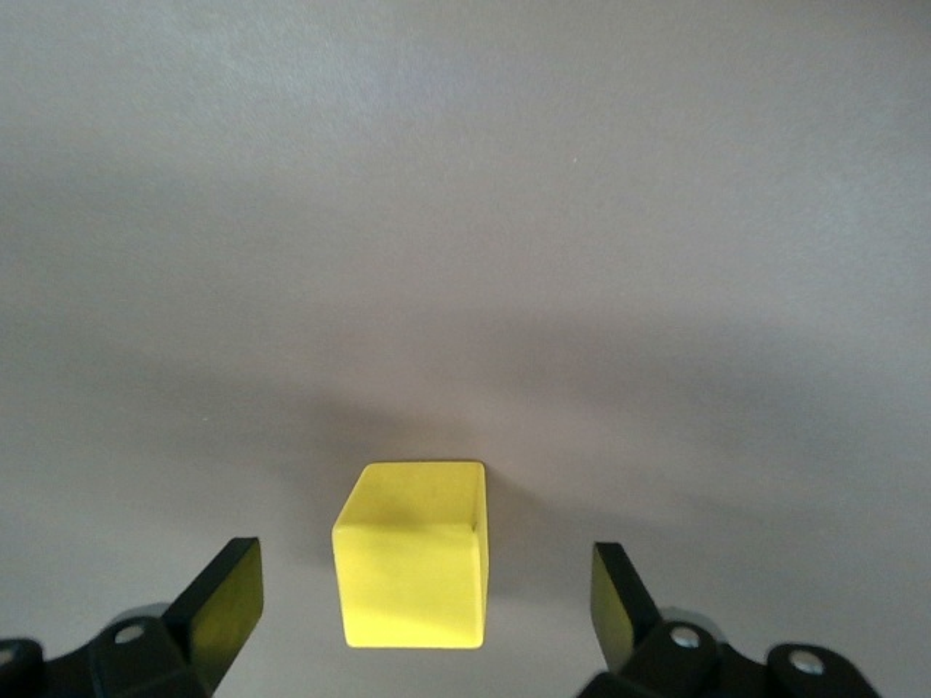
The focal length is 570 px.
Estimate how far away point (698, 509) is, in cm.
22.7
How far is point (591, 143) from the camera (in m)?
0.194
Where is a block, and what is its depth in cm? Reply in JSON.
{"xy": [412, 556], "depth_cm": 18.6}
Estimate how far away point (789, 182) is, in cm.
19.3
